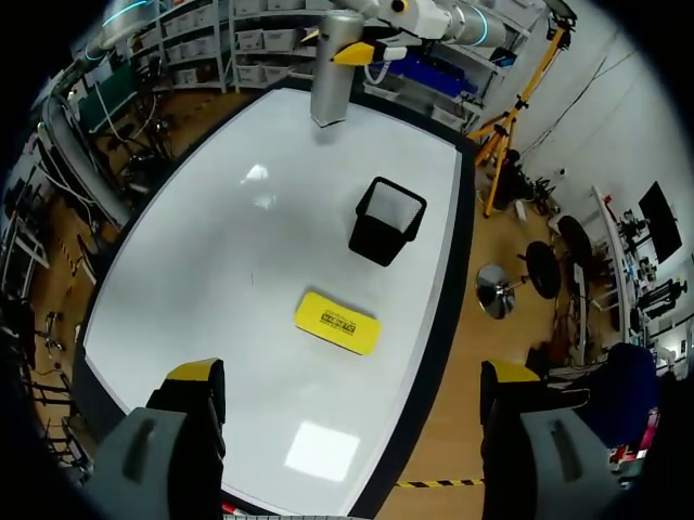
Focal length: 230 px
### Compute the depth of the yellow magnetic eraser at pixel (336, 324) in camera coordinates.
11.2 inches

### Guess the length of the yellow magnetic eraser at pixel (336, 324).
4.3 inches

